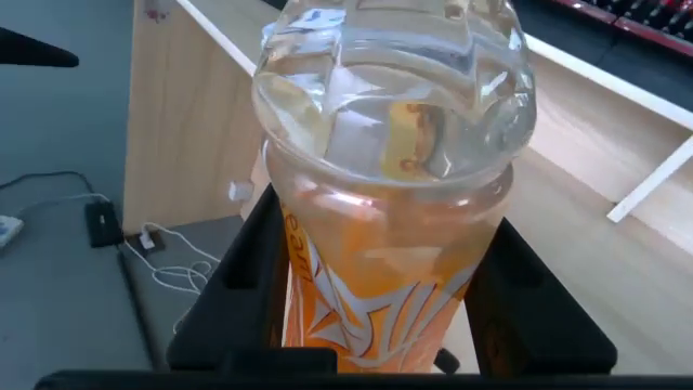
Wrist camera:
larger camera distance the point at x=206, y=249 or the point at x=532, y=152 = point at x=206, y=249
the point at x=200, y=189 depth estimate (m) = 1.39
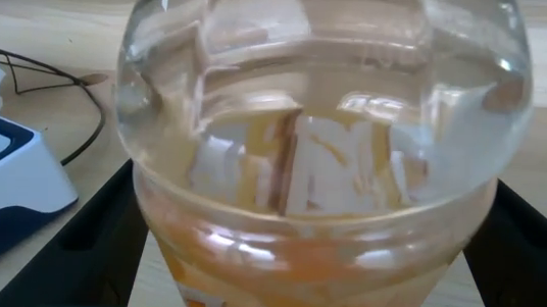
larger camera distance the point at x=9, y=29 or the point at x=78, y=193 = point at x=9, y=29
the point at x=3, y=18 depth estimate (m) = 0.53
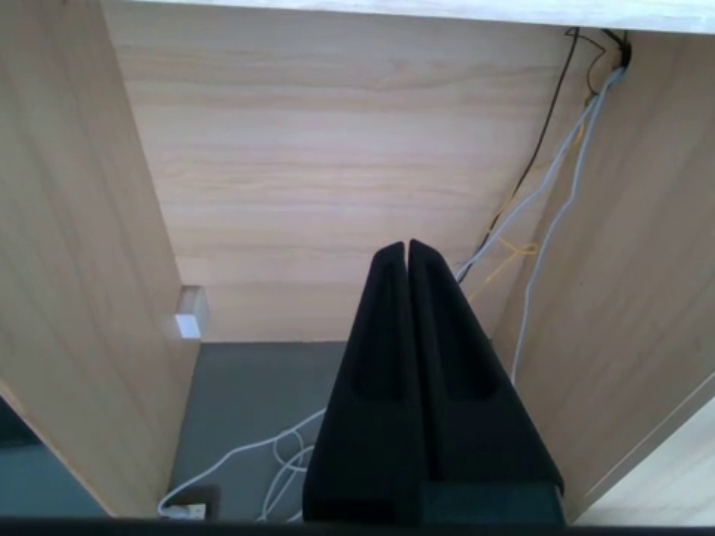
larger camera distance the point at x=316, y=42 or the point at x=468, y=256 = point at x=468, y=256
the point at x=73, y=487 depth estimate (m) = 0.96
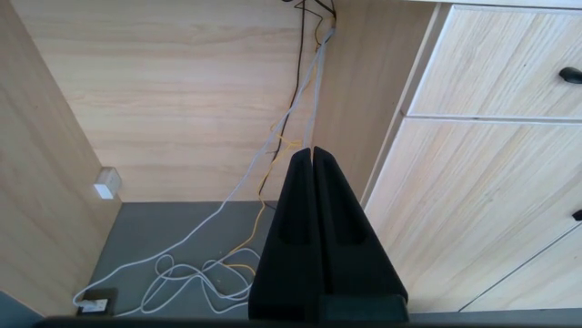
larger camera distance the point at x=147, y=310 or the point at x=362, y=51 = point at x=147, y=310
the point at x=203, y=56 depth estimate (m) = 0.79
